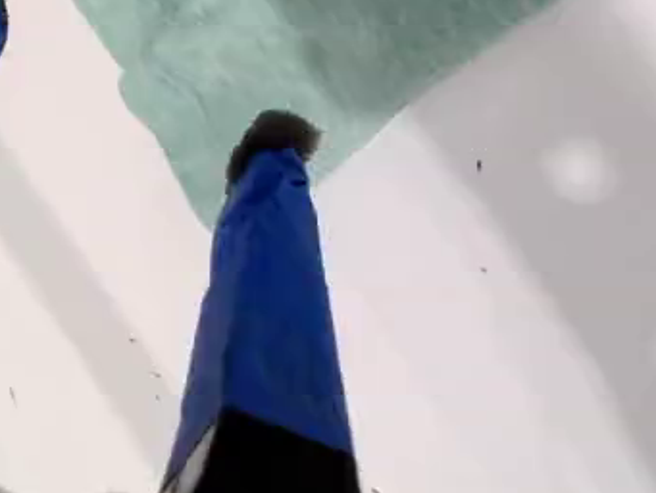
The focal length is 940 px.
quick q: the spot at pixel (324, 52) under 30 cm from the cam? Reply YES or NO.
YES
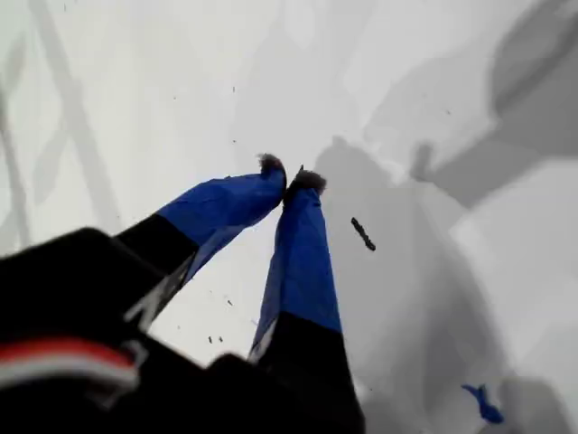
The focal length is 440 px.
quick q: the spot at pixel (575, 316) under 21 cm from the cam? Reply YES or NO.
YES
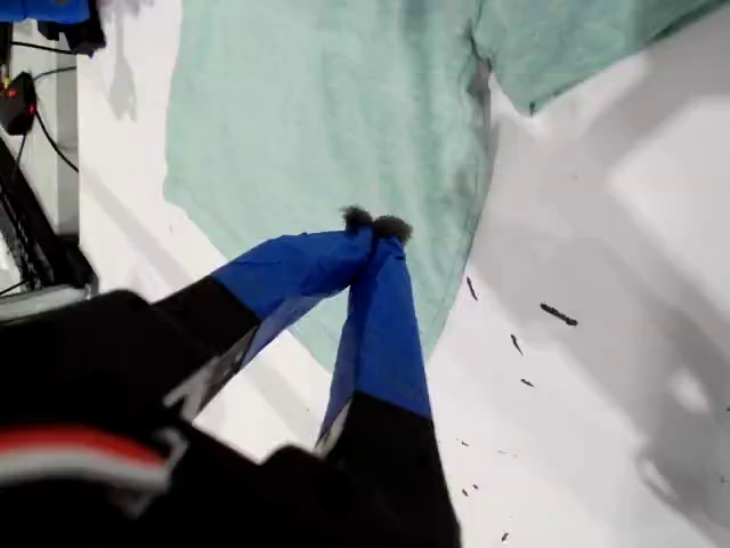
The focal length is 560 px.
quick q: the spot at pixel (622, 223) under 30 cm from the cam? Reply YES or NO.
YES
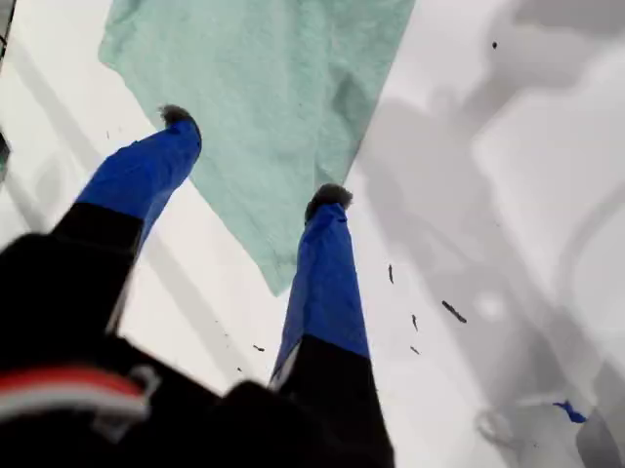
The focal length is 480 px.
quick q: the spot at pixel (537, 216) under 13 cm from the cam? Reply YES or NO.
NO
